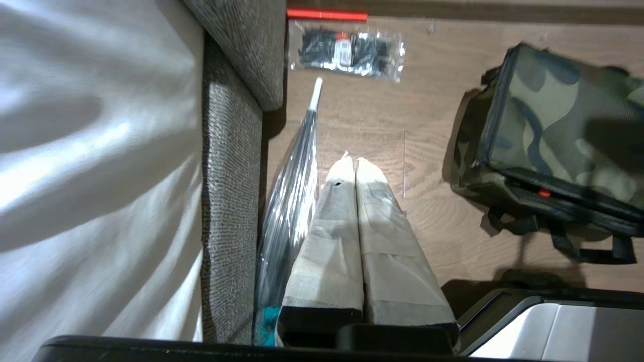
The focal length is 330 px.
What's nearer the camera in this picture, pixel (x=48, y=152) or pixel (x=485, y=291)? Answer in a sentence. Pixel (x=48, y=152) is nearer.
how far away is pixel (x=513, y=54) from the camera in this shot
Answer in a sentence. It's 48.0 cm away.
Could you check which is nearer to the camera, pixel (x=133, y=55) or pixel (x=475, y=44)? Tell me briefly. Should be pixel (x=133, y=55).
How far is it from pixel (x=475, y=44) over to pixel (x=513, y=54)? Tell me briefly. 21.0 cm
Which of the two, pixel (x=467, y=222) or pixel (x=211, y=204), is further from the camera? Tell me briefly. Farther: pixel (x=467, y=222)
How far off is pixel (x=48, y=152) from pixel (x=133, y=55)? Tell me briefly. About 8.7 cm, straight-line.
